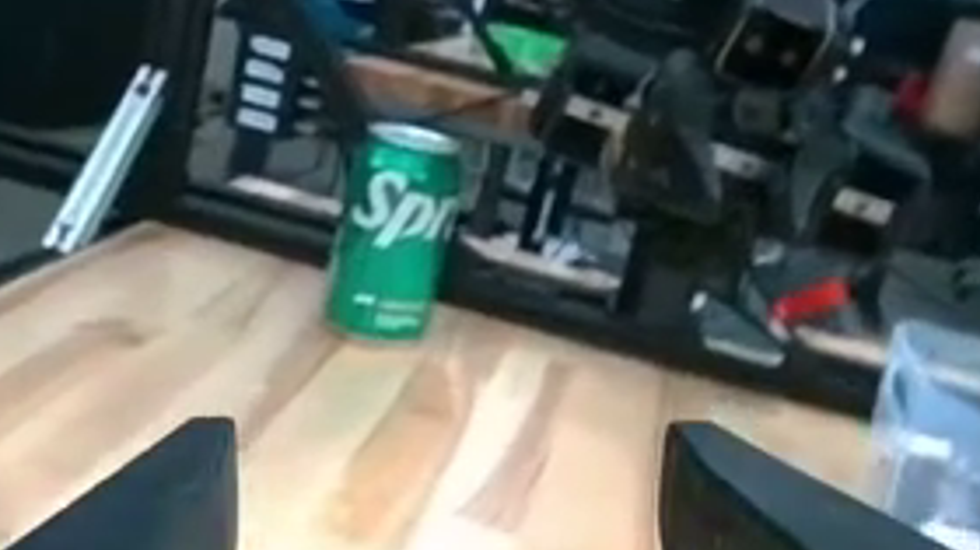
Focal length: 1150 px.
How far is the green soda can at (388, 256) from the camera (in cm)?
65.4
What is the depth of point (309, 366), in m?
0.625
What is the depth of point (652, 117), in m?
0.553
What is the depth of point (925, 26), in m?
3.940
